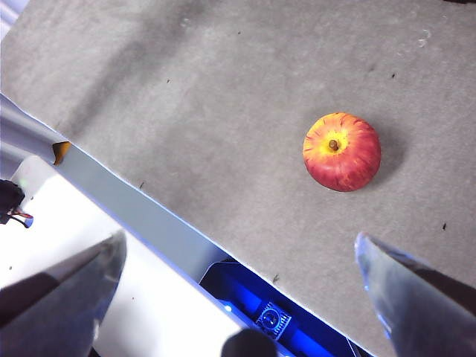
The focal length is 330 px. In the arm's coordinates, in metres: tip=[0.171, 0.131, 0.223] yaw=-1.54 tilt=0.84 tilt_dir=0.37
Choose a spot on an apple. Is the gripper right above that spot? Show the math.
Apple: pixel (342, 152)
Spot straight below the gripper: (320, 290)
Gap right in the picture ≈ 0.037 m
Gap up in the picture ≈ 0.108 m
Picture right, in the arm's axes = (cos(yaw), sin(yaw)) = (cos(-1.54), sin(-1.54)) = (0.031, -1.000)
Picture up, in the arm's axes = (-sin(yaw), cos(yaw)) = (1.000, 0.031)
Move = gap right × picture right + gap up × picture up = 0.037 × (0.031, -1.000) + 0.108 × (1.000, 0.031) = (0.109, -0.034) m
Target = tip + move = (0.171, 0.131) + (0.109, -0.034) = (0.280, 0.097) m
Distance to move = √(0.109² + (-0.034)²) = 0.114 m
Lined up (within 0.02 m)? 0.114 ≥ 0.02, so no
